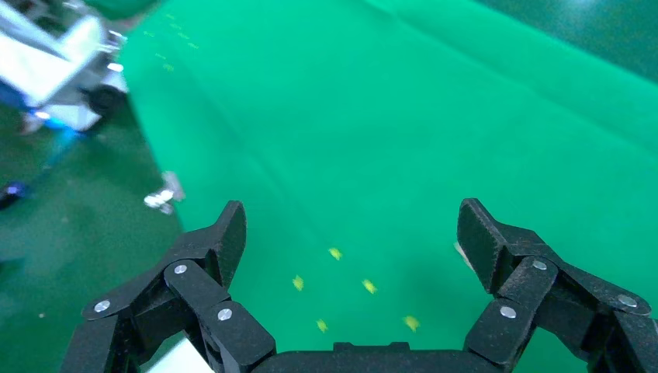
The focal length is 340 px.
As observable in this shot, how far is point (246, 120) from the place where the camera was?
0.591 metres

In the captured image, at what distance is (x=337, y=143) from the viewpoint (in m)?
0.495

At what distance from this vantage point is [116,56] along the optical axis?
0.877 meters

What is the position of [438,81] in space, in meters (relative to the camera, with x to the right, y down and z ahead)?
(0.146, -0.149, 0.460)

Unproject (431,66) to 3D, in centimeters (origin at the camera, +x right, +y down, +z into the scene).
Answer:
(14.1, -17.4, 47.3)

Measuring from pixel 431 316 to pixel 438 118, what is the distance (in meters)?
0.244

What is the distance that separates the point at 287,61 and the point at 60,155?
6.307ft

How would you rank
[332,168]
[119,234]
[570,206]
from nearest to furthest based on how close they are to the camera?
[570,206], [332,168], [119,234]

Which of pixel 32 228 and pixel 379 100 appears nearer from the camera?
pixel 379 100

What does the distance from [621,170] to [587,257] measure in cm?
9.6

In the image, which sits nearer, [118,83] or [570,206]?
[570,206]

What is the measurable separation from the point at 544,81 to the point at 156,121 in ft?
2.239

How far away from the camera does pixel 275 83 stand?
59.4 centimetres

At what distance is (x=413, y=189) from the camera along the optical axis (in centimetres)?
42.0

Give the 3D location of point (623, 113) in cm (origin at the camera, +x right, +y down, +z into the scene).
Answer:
(30.7, -8.0, 35.2)

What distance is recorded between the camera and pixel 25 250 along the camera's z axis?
1.699 meters

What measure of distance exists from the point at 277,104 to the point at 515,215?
398mm

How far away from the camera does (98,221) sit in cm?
155.5

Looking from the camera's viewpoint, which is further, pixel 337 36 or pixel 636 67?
pixel 337 36

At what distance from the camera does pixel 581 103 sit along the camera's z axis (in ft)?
1.222

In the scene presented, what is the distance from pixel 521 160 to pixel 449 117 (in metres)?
0.102

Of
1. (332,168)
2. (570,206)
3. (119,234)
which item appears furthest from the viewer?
(119,234)

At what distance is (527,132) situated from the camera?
0.387 meters
